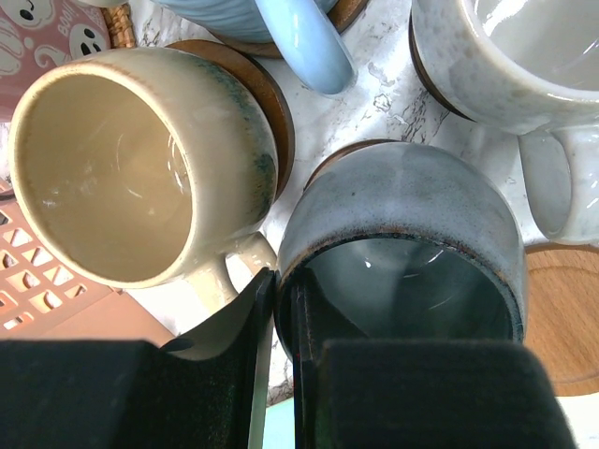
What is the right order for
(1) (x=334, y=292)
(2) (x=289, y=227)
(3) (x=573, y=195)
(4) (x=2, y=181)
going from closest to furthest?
(3) (x=573, y=195), (2) (x=289, y=227), (1) (x=334, y=292), (4) (x=2, y=181)

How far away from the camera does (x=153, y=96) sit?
118 millimetres

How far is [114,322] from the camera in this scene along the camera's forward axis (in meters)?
0.259

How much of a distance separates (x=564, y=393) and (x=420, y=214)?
0.174m

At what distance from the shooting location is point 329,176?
0.135 meters

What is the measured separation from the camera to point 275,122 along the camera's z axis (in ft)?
0.645

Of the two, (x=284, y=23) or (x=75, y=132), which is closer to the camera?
(x=284, y=23)

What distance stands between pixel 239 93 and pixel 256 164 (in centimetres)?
3.1

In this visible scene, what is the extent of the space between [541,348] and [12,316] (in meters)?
0.309

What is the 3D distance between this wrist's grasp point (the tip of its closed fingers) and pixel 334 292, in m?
0.037

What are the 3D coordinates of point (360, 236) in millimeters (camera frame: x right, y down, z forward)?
(17, 2, 107)

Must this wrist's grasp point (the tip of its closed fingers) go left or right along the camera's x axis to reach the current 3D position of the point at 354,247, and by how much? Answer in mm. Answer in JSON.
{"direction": "right", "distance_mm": 33}

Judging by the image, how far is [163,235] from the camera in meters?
0.182

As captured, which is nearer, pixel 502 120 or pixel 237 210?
pixel 502 120

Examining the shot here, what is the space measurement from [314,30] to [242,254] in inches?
4.28

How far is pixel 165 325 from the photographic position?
0.282 meters

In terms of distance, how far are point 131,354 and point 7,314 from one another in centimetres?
25.4

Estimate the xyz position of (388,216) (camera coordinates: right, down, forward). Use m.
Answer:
(0.025, -0.004, 0.107)

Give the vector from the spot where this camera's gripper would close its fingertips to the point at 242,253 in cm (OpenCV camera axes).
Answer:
(-2.3, -0.6, 3.4)

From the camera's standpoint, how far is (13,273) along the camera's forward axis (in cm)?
24.1

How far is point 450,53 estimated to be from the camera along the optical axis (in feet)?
0.339

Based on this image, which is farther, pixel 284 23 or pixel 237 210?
pixel 237 210

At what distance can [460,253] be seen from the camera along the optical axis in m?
0.101

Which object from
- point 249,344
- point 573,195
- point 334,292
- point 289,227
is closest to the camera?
point 249,344

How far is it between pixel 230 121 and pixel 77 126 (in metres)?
0.072

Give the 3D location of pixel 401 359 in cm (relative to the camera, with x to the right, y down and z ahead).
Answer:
(0.9, 1.2, 3.2)

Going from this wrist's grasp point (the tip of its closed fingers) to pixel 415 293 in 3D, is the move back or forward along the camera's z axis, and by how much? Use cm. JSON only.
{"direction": "forward", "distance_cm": 3.1}
